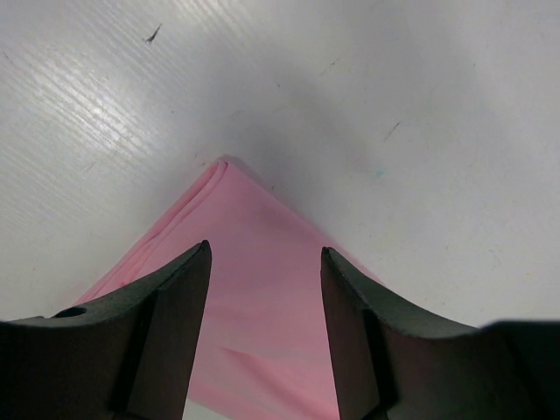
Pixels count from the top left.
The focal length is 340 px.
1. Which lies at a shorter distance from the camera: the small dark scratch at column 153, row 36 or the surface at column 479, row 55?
Going with the small dark scratch at column 153, row 36.
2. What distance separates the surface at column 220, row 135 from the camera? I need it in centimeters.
Close to 22.1 centimeters.
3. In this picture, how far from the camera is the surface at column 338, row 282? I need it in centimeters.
10.9 centimeters.
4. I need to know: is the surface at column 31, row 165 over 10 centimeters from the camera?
yes
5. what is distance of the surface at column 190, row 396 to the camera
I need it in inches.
12.4 inches or so.
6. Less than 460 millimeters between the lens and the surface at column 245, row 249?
yes
